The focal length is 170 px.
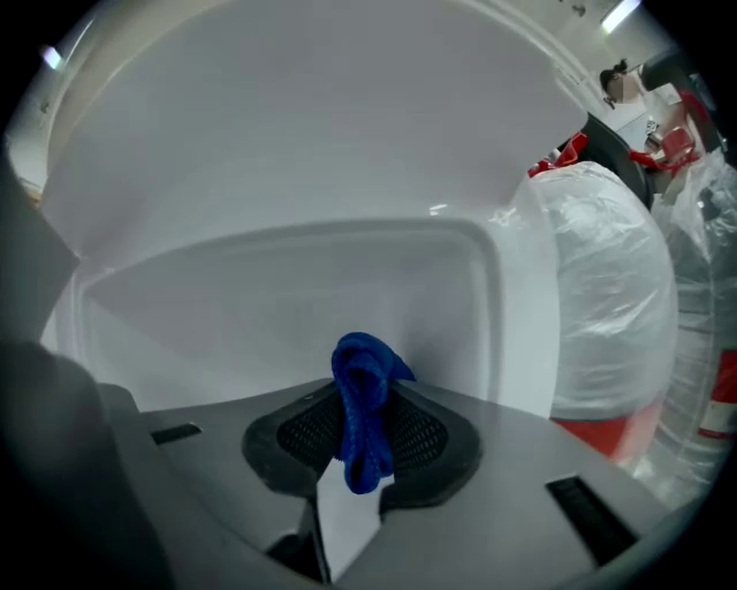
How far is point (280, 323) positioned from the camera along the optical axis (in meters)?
0.19

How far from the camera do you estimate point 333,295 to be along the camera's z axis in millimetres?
205

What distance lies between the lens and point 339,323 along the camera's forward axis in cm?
20.5

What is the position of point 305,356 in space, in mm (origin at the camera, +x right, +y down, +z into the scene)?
(-76, 78, 197)

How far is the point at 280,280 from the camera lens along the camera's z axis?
0.19 meters

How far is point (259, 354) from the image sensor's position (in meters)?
0.18

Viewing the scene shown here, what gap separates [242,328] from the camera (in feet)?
0.59

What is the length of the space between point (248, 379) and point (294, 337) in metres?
0.09

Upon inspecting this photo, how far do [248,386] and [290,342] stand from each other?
0.277 feet

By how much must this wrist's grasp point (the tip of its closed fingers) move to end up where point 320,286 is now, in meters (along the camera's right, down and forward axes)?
(-0.050, -0.060, 0.096)

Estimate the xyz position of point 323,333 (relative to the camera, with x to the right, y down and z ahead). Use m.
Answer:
(-0.055, 0.050, 0.202)

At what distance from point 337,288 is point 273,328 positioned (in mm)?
92

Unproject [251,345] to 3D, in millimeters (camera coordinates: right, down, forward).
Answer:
(-142, 64, 184)

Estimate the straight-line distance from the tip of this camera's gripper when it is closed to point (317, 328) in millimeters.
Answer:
110

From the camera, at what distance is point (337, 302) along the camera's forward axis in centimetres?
20.5

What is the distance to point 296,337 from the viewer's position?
0.645 feet

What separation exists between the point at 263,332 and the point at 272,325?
0.048ft

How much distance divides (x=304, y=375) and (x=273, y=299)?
0.10 m

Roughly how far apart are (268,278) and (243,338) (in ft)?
0.26

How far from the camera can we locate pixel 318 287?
203mm
